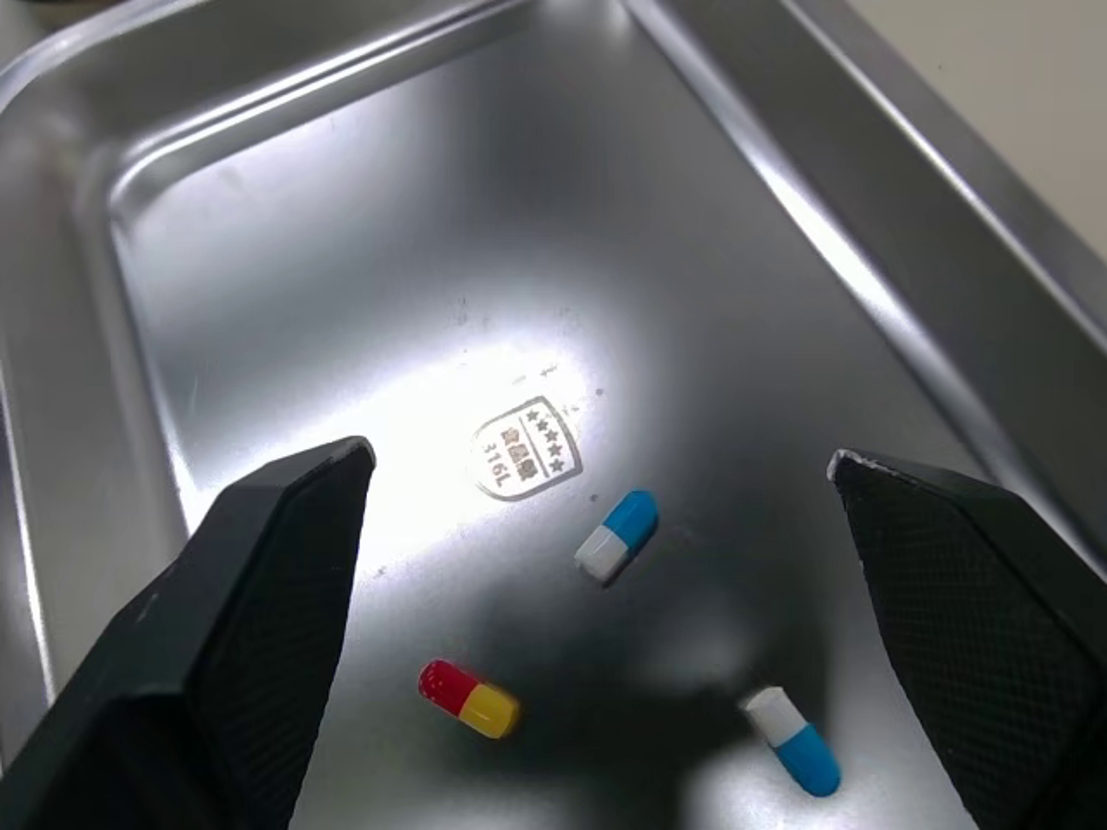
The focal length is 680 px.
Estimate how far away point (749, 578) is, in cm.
13.3
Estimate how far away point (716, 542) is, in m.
0.137
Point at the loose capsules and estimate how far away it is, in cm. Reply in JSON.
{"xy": [618, 535], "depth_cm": 13.5}
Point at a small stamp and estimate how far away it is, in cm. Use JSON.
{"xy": [528, 446], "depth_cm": 14.8}
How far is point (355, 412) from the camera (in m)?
0.155
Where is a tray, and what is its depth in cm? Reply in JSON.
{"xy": [262, 242], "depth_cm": 17.5}
